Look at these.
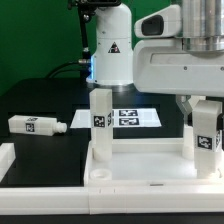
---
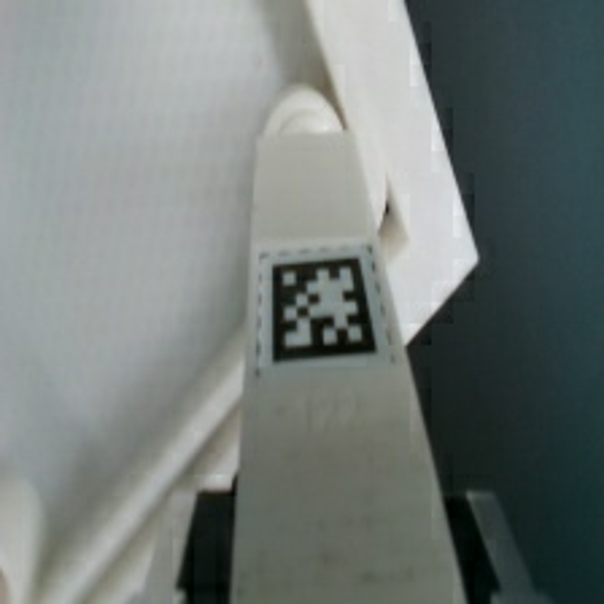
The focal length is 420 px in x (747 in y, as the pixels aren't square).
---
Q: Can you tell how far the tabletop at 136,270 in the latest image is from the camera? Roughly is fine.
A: 18 cm
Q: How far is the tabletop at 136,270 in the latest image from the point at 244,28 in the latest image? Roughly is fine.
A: 7 cm
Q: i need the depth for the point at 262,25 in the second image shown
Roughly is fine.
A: 17 cm
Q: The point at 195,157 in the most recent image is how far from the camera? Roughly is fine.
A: 17 cm
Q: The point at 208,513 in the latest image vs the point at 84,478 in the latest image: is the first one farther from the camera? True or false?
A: false
